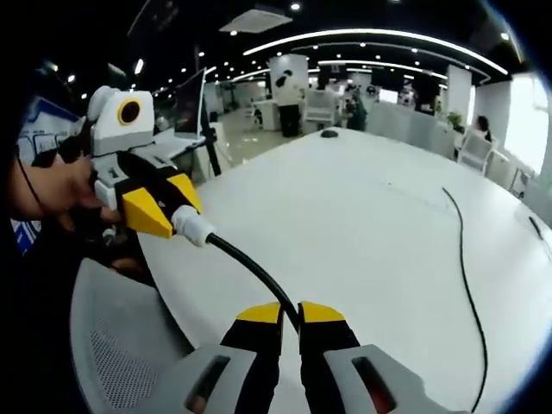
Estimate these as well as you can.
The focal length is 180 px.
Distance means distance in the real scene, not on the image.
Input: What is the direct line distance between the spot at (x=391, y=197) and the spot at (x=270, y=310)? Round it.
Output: 47 centimetres
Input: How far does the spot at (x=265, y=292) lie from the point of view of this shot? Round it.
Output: 27 centimetres
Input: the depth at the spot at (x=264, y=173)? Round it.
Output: 59 centimetres
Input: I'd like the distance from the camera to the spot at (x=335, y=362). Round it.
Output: 4 centimetres
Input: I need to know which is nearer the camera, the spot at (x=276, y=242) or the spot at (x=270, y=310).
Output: The spot at (x=270, y=310)
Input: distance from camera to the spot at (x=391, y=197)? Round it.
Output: 43 centimetres
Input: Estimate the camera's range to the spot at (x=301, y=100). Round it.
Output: 290 centimetres
